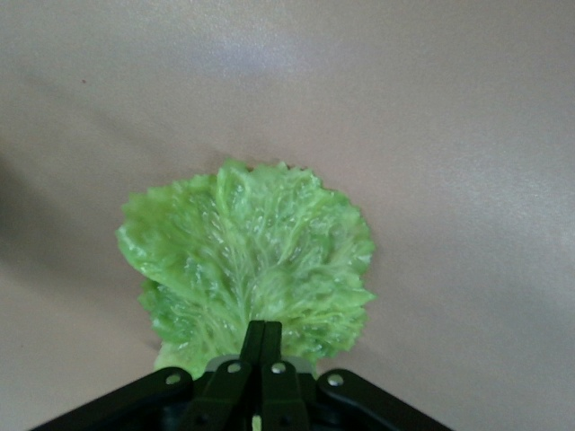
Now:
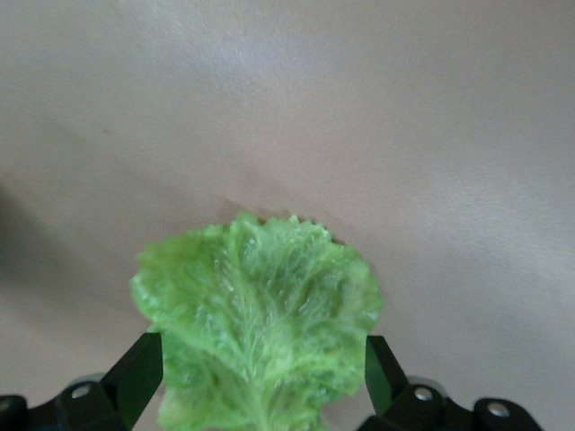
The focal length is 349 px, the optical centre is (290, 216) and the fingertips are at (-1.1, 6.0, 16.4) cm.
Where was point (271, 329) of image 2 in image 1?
[263, 278]
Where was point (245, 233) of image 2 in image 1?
[233, 180]
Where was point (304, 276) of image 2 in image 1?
[294, 223]
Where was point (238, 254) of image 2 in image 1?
[226, 202]
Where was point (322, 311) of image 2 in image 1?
[313, 258]
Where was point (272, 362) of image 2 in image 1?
[265, 309]
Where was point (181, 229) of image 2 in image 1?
[167, 180]
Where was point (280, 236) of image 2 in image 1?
[269, 183]
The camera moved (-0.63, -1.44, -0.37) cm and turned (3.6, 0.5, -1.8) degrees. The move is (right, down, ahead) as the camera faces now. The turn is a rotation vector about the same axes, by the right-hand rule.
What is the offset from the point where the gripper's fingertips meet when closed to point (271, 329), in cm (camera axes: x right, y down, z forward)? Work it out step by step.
In image 1: (263, 278)
Lens distortion: small
Corrected for the turn = (263, 278) rotated by (-3.6, -0.5, 1.8) degrees = (257, 300)
Shift in y = 300 − 329 = -29 px
Pixels from centre = 300 − 216 = 84 px
Depth = (focal length × move down − pixels from centre × move ahead) / shift = (349 × (-1.44) − 84 × (-0.37)) / (-29) = (-502.56 − (-31.08)) / (-29) = -471.48 / (-29) = 16.3 cm
Right of the camera = (x − centre x) × depth / focal length = (271 − 290) × 16.3 / 349 = -0.9 cm
Down from the camera = (y − centre y) × depth / focal length = (329 − 216) × 16.3 / 349 = 5.3 cm
From the fingertips = (right, down, depth) − fingertips = (-0.9, 5.3, 16.3) − (-1.1, 6.0, 16.4) = (0.2, -0.7, -0.1) cm
If I closed now, would that point be between the fingertips? yes
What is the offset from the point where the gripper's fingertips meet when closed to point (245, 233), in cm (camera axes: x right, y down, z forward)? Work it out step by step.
In image 1: (233, 180)
Lens distortion: small
Corrected for the turn = (233, 180) rotated by (-3.6, -0.5, 1.8) degrees = (231, 200)
Shift in y = 200 − 233 = -33 px
Pixels from centre = 200 − 216 = -16 px
Depth = (focal length × move down − pixels from centre × move ahead) / shift = (349 × (-1.44) − (-16) × (-0.37)) / (-33) = (-502.56 − 5.92) / (-33) = -508.48 / (-33) = 15.4 cm
Right of the camera = (x − centre x) × depth / focal length = (245 − 290) × 15.4 / 349 = -2.0 cm
Down from the camera = (y − centre y) × depth / focal length = (233 − 216) × 15.4 / 349 = 0.8 cm
From the fingertips = (right, down, depth) − fingertips = (-2.0, 0.8, 15.4) − (-1.1, 6.0, 16.4) = (-0.9, -5.2, -1.0) cm
If I closed now, would that point be between the fingertips? no
